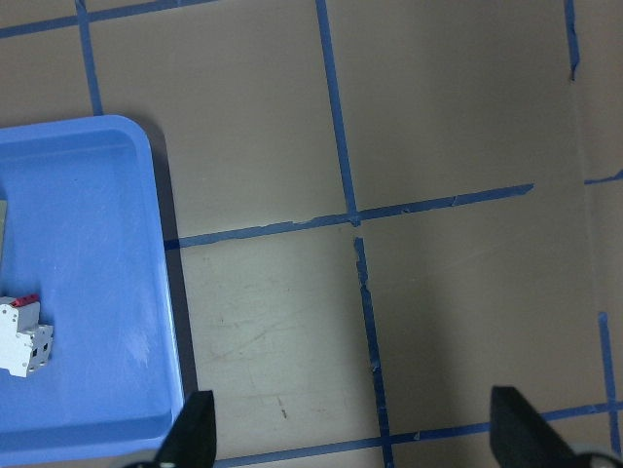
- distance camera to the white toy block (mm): 437
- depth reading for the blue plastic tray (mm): 462
